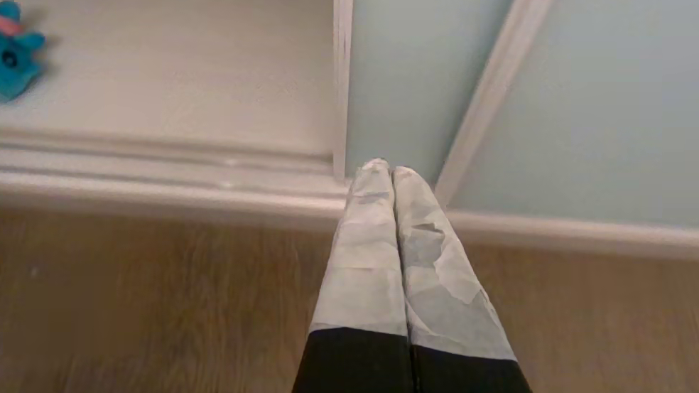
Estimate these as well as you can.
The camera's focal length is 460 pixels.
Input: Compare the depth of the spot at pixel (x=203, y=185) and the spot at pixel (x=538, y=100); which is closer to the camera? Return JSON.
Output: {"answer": "spot at pixel (x=538, y=100)"}
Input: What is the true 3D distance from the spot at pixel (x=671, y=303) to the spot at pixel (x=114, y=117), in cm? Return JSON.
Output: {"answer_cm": 93}
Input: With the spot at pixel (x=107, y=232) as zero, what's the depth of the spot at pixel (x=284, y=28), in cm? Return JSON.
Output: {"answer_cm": 11}
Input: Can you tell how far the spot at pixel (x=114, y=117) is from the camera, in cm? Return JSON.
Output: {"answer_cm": 73}
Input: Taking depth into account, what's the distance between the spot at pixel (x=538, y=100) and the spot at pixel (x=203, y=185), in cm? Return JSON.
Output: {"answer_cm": 48}
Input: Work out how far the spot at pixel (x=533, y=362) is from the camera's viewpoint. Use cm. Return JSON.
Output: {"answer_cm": 66}
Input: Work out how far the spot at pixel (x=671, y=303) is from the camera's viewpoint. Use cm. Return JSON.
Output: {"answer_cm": 72}
